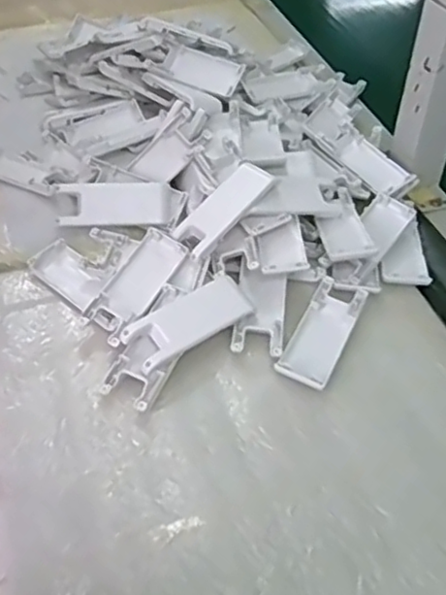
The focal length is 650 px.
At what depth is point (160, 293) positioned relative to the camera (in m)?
0.520

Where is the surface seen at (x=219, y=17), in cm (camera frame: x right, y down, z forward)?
(-0.5, -39.8, 88.0)

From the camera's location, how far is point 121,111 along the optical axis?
675 mm

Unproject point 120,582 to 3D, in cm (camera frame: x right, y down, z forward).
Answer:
(-5.9, 16.1, 39.6)

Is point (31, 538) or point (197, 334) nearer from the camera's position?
point (31, 538)

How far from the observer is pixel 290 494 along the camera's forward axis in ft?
1.417

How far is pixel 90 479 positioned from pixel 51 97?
17.77 inches

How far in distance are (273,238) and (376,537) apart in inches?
9.31

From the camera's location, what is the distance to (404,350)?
0.506m

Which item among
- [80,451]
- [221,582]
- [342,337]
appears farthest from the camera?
[342,337]

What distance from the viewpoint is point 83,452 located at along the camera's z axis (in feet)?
1.470

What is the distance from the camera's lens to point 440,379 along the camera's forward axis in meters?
0.491

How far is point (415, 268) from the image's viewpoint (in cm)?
56.2

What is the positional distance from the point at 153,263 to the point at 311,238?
0.469 ft

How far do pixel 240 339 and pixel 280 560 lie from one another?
15.8 centimetres

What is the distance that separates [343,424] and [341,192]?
226mm

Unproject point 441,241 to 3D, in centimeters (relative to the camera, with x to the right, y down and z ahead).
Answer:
(19.9, -5.3, 59.4)

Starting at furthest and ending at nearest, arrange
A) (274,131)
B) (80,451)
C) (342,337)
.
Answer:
(274,131) → (342,337) → (80,451)

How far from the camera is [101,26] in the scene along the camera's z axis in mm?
724

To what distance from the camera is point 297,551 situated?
40.8 centimetres

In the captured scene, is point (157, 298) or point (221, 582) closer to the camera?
point (221, 582)

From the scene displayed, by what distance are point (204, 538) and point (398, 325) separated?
8.80 inches
